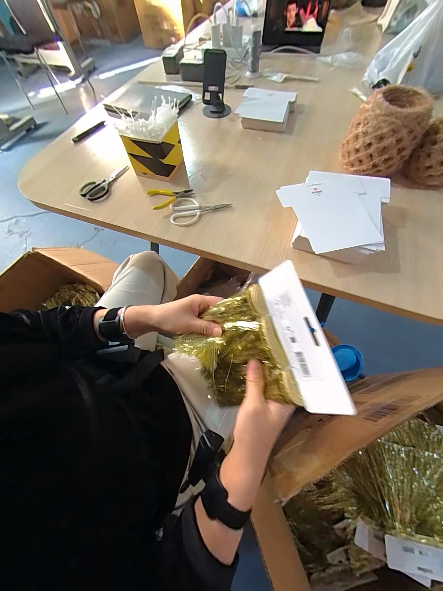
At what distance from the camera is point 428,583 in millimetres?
480

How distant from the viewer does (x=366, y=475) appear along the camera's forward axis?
0.561m

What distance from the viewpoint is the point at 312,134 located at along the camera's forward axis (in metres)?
0.642

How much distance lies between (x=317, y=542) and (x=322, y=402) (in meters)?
0.666

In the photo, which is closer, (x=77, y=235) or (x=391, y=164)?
(x=391, y=164)

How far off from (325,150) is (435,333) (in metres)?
1.494

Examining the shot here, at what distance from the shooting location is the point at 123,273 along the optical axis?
0.659 meters

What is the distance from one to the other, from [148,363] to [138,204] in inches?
15.23

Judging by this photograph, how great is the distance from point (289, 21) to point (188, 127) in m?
0.766

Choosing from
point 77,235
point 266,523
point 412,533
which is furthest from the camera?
point 77,235

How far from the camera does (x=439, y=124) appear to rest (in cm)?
44.6

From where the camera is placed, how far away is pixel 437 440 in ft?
1.939

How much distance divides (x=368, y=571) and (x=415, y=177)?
0.991 m

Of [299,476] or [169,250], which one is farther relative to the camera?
[169,250]

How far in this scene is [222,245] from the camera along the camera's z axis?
1.527ft

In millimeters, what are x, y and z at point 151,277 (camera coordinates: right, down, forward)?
(-226, -60, 690)

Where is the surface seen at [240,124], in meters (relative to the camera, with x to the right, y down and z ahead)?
(0.059, -0.541, 0.670)

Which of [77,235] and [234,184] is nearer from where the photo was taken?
[234,184]

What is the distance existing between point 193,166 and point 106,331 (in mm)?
480

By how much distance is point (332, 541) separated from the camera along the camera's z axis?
1.793ft

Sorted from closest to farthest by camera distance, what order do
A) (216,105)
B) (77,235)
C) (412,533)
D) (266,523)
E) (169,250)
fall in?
(266,523) → (412,533) → (216,105) → (169,250) → (77,235)

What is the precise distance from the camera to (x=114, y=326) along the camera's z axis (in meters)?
0.366

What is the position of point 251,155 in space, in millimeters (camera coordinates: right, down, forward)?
(88, -404, 613)
